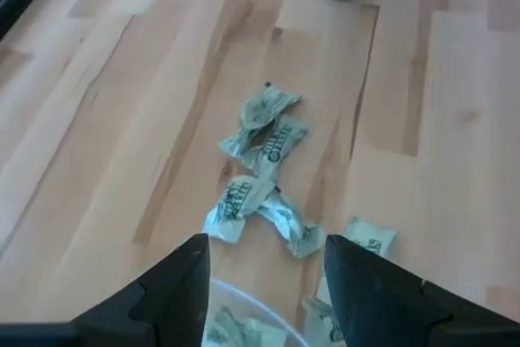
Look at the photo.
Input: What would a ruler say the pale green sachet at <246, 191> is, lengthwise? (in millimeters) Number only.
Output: 48
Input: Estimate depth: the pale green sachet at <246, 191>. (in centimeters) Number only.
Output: 23.5
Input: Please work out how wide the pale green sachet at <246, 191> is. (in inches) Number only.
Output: 0.8
